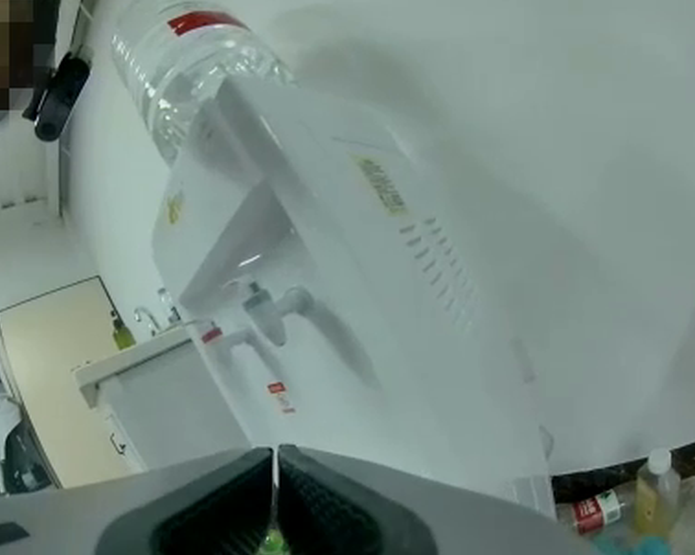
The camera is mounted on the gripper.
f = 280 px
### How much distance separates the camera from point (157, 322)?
about 44.4 in

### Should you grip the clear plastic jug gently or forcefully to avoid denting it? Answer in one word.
Gently

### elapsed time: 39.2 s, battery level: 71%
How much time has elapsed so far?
39.2 seconds have elapsed.

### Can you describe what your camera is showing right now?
A white water dispenser with a clear bottle on top stands against a pale wall, with a sink counter and a door in the background and some bottles at the lower right.

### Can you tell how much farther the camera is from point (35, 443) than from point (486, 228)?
about 18.0 in

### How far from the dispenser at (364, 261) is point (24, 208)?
about 134.4 in

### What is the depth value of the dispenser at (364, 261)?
about 7.7 in

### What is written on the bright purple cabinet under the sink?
The cabinet is white, not purple.

